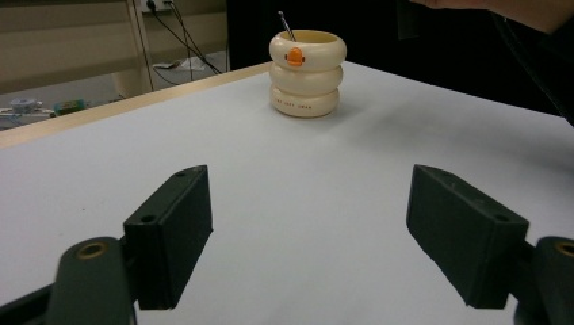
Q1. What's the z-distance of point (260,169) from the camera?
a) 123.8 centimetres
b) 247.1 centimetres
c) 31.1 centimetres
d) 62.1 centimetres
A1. c

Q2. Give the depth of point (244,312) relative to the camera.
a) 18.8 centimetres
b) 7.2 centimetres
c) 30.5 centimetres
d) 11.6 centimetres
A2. a

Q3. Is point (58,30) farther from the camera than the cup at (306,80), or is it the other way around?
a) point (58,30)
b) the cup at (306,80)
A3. a

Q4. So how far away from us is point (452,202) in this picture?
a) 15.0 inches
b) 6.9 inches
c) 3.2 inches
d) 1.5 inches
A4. c

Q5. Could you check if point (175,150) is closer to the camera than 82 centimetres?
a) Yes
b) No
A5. a

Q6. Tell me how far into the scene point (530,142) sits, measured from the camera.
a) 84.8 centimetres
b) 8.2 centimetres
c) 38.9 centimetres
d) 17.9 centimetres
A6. c

